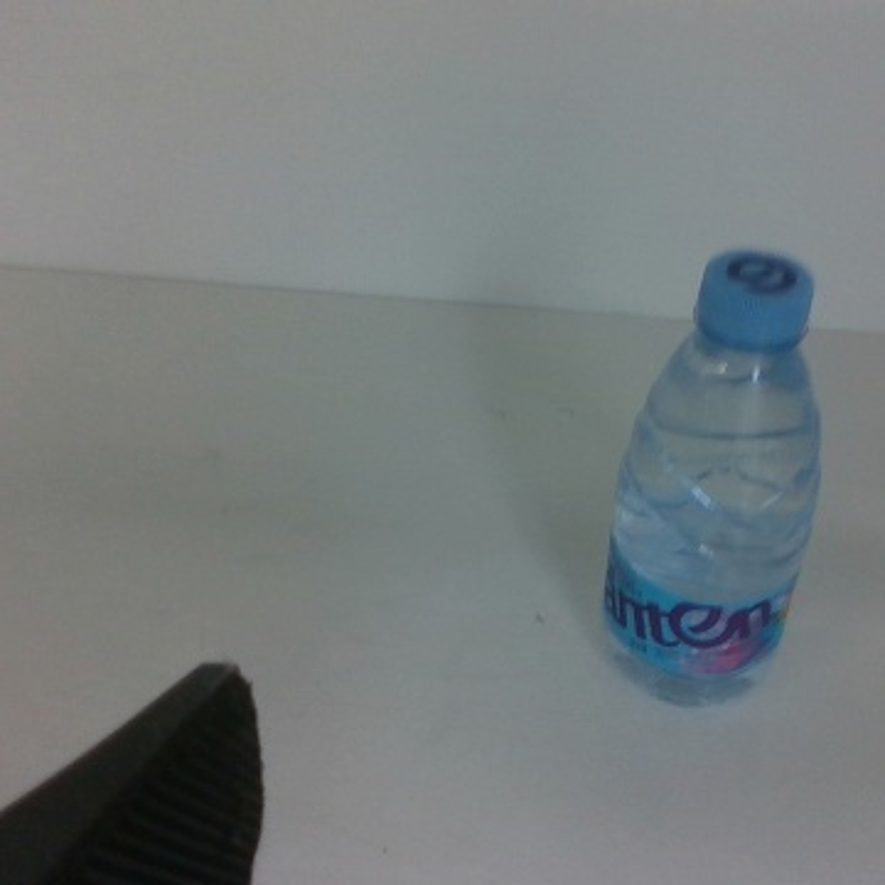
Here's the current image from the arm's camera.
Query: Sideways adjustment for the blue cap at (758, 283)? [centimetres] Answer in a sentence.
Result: The left/right displacement of the blue cap at (758, 283) relative to the tool tip is 5.3 cm to the right.
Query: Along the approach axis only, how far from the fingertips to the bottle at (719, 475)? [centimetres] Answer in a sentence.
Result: In the gripper's forward direction, the gap from the tips to the bottle at (719, 475) measures 20.0 cm.
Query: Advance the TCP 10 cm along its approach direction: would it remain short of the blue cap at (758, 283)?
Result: yes
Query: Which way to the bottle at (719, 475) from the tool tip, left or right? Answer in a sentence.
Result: Relative to my fingers, the bottle at (719, 475) is on my right.
